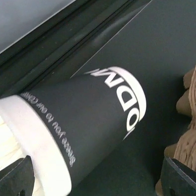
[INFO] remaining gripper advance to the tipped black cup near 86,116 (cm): 4.2
